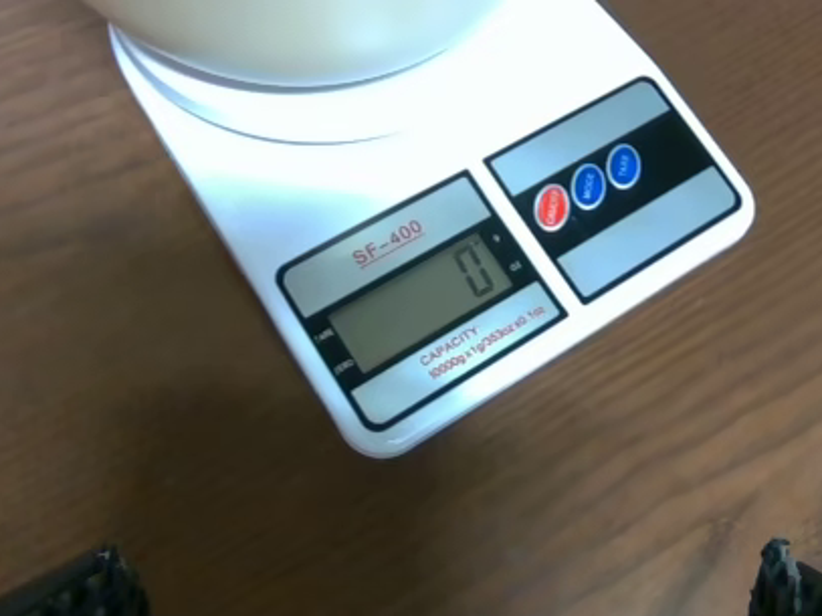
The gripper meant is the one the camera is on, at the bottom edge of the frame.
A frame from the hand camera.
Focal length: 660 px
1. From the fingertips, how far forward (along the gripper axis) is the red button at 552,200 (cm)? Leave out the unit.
13.3
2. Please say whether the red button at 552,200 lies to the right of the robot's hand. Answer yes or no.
Yes
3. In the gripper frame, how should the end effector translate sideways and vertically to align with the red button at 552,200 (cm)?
right by 3.1 / up by 2.8
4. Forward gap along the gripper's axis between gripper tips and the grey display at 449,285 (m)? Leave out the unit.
0.112
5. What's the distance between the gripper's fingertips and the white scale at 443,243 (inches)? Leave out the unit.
4.8
